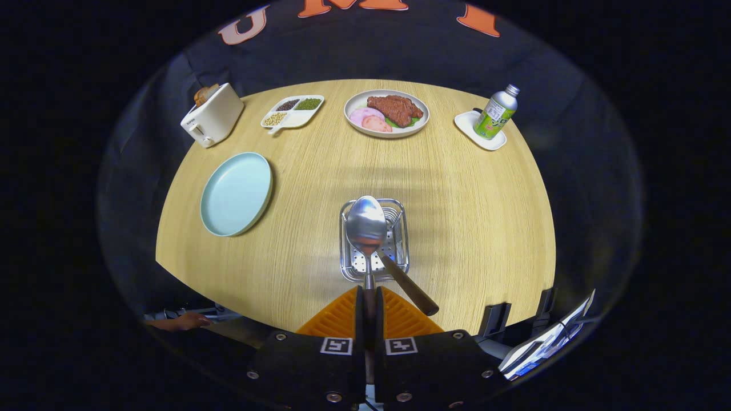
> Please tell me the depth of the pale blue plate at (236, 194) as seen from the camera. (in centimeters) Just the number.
32.6
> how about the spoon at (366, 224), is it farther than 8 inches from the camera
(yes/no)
no
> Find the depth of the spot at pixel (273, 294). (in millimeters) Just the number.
270
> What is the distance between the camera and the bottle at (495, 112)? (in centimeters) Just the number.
28.3
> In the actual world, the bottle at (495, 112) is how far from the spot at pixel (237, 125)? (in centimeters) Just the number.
72.0
